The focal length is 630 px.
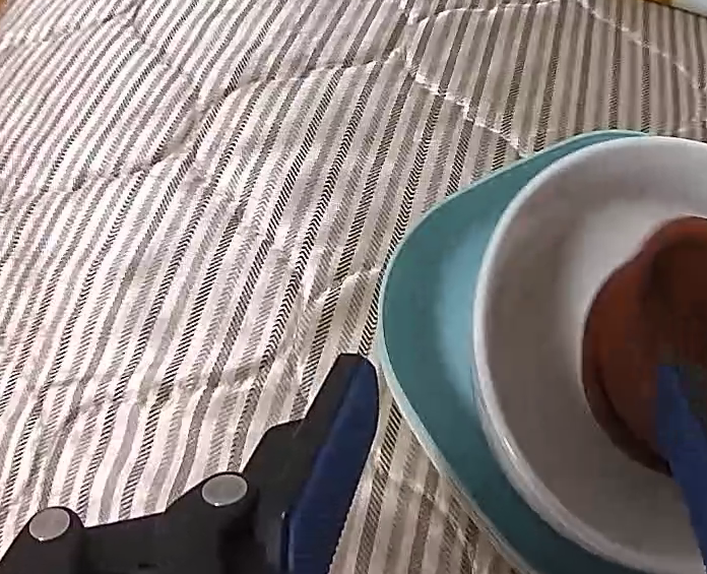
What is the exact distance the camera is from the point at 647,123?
0.260 meters

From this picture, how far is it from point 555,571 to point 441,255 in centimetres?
10.1

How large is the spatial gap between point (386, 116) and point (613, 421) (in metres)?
0.169

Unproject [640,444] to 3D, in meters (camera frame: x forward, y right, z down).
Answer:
(0.142, 0.070, 0.042)

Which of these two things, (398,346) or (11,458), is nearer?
(398,346)

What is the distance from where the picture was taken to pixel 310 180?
0.251 metres

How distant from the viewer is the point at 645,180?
16.0 cm

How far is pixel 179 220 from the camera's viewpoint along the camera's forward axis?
0.245 m

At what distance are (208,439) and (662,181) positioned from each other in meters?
0.166

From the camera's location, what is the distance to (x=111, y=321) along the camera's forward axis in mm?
226

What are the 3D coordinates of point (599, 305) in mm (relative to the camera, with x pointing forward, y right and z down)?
(153, 63, 6)

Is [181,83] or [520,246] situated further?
[181,83]

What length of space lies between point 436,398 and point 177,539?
104mm

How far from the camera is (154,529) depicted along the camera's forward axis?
3.22 inches

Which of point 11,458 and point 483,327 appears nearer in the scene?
point 483,327

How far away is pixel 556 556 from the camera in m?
0.147

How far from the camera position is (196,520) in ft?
0.261

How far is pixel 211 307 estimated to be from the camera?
8.99 inches

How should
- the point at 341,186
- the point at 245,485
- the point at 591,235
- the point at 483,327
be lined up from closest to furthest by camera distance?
the point at 245,485
the point at 483,327
the point at 591,235
the point at 341,186

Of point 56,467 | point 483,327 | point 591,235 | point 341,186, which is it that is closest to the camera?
point 483,327

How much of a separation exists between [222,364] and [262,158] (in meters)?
0.089

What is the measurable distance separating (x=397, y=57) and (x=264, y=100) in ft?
0.220

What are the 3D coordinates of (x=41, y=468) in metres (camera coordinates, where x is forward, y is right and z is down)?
(0.201, -0.117, 0.067)
